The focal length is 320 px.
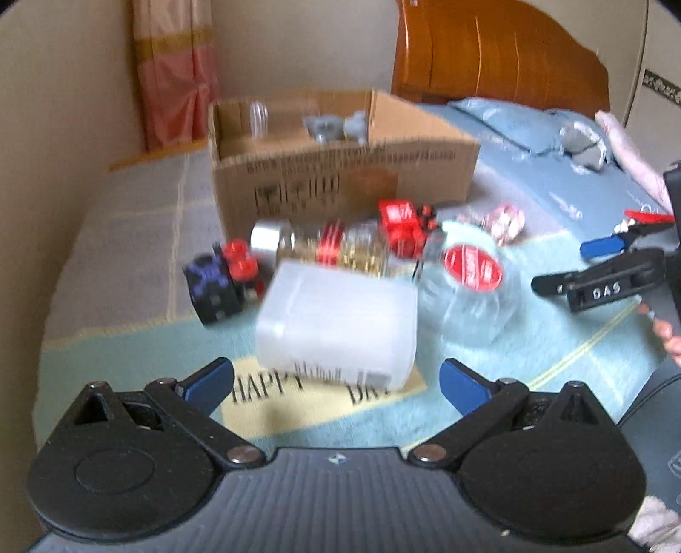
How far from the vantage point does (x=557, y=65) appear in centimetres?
104.8

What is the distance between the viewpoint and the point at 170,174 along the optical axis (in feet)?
1.119

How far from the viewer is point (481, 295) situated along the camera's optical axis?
18.1 centimetres

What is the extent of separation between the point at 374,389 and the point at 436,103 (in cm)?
124.0

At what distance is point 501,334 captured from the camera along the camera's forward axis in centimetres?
20.8

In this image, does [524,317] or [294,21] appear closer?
[524,317]

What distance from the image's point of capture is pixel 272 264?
0.684ft

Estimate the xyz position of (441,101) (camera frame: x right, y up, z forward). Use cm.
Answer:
(41.5, 73.2, 106.2)

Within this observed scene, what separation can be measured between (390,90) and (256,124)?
3.469 ft

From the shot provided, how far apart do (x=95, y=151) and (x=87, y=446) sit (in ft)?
1.970

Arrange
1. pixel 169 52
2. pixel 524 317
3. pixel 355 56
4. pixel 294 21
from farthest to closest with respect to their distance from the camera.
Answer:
pixel 355 56 > pixel 294 21 > pixel 169 52 > pixel 524 317

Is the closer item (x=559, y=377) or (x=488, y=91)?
(x=559, y=377)

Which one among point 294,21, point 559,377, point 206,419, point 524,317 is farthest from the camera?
point 294,21

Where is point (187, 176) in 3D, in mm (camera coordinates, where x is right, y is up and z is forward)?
(-181, 132, 338)

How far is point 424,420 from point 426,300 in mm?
77

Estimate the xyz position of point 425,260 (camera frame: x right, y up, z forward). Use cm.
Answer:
(5.7, 1.6, 19.9)

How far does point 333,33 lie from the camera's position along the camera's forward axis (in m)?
0.922

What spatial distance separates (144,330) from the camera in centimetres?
19.1

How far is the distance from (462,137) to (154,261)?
320 millimetres

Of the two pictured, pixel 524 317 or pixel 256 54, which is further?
pixel 256 54

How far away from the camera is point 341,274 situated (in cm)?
18.2

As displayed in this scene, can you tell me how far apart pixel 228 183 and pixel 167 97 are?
741 millimetres

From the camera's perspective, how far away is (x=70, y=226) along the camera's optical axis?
319mm
